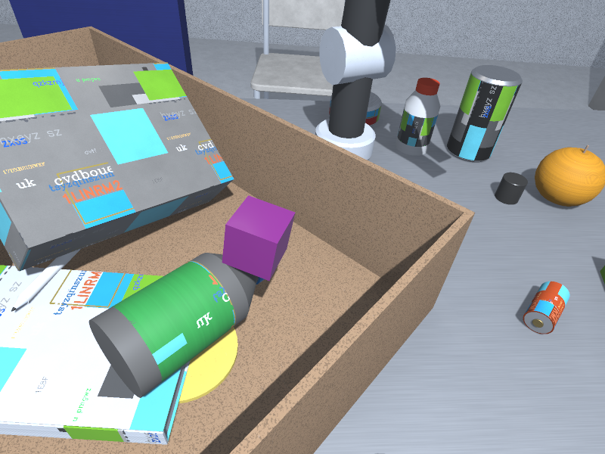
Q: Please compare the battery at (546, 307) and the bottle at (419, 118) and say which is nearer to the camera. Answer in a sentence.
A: Of the battery at (546, 307) and the bottle at (419, 118), the lower depth value goes to the battery.
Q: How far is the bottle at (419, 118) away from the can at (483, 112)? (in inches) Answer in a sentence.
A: The actual distance between the bottle at (419, 118) and the can at (483, 112) is close to 3.3 inches.
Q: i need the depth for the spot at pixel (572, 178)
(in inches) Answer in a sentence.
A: Relative to the camera, the spot at pixel (572, 178) sits at a depth of 19.1 inches.
